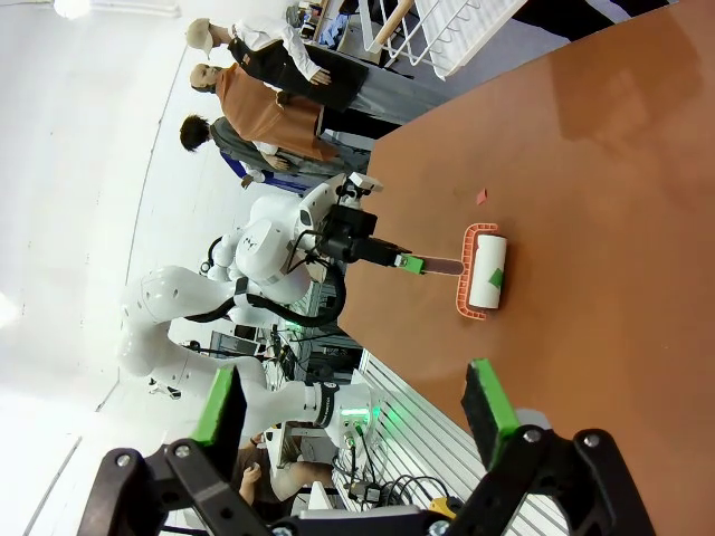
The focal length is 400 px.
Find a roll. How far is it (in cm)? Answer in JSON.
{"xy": [487, 273], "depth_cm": 55.3}
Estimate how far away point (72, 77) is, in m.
2.793
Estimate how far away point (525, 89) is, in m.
0.610
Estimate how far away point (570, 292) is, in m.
0.453
